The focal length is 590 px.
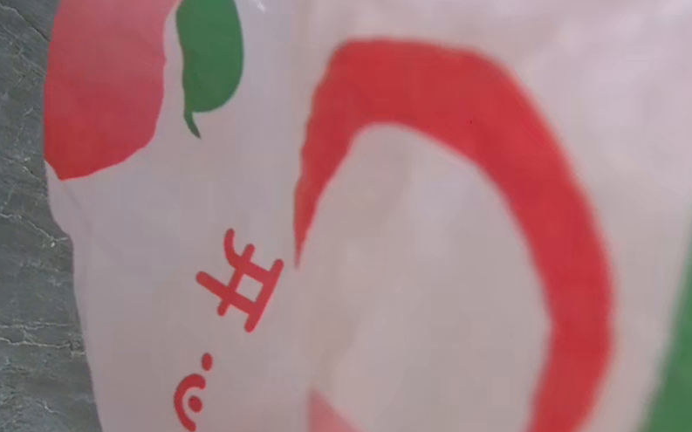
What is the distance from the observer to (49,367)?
0.275 meters

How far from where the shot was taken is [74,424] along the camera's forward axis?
26.8 cm

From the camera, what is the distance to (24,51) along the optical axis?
35.0 cm

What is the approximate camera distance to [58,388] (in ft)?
0.894
